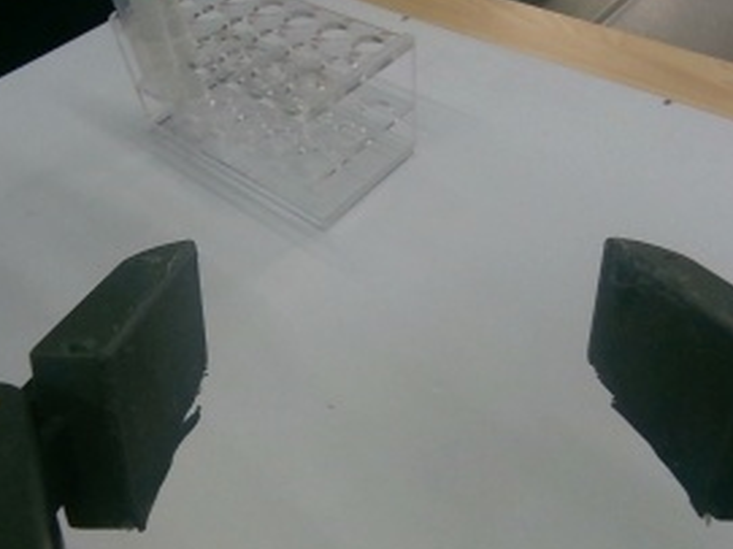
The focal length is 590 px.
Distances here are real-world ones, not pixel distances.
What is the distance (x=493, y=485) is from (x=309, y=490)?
2.75 inches

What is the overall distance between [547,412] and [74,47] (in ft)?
1.43

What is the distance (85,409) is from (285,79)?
238mm

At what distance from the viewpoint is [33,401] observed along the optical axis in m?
0.07

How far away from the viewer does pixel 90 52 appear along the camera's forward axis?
0.44 m

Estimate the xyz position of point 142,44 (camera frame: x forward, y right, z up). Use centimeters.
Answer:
(32.1, -12.3, 12.6)

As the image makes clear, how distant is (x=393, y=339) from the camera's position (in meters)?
0.27

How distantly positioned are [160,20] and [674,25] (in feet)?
6.06

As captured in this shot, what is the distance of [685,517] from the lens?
0.21 metres

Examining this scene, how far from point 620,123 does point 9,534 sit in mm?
374

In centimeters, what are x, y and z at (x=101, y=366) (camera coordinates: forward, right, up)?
(6.8, -3.1, -1.1)

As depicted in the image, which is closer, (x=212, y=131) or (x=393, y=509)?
(x=393, y=509)

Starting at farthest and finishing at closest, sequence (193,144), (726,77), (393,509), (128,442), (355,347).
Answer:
1. (726,77)
2. (193,144)
3. (355,347)
4. (393,509)
5. (128,442)

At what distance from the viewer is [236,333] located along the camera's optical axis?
0.27 m

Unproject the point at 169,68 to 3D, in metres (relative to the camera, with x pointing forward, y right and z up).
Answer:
(0.317, -0.107, 0.111)

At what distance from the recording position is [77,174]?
0.35 metres

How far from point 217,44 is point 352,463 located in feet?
0.72

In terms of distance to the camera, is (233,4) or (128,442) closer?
(128,442)

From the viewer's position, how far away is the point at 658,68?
42.5 cm

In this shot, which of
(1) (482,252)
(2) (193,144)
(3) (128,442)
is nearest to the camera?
(3) (128,442)

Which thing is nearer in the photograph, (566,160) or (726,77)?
(566,160)

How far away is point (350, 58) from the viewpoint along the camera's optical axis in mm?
286

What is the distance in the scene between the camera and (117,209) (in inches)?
13.02
